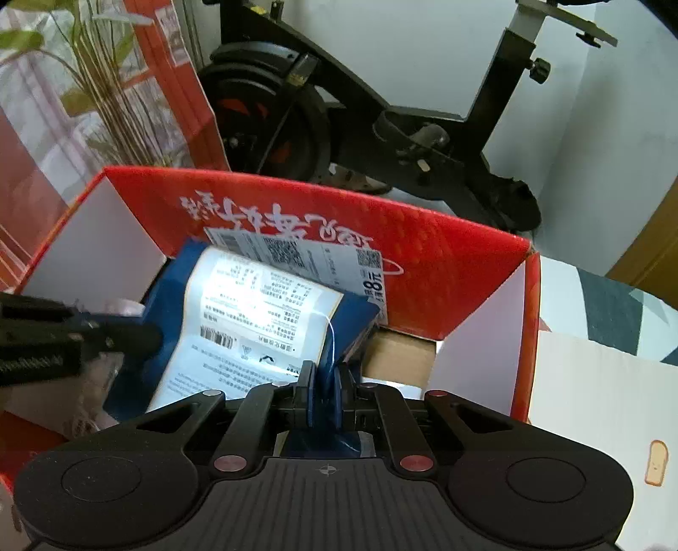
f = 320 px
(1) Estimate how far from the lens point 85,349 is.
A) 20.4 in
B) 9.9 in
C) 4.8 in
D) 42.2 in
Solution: C)
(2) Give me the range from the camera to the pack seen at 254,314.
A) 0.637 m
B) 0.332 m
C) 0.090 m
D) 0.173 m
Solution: D)
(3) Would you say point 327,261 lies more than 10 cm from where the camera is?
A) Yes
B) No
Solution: A)
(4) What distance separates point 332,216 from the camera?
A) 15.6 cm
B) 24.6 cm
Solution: A)
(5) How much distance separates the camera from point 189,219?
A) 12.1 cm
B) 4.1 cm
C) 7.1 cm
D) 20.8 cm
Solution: D)
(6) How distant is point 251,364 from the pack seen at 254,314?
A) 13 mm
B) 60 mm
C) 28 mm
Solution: C)
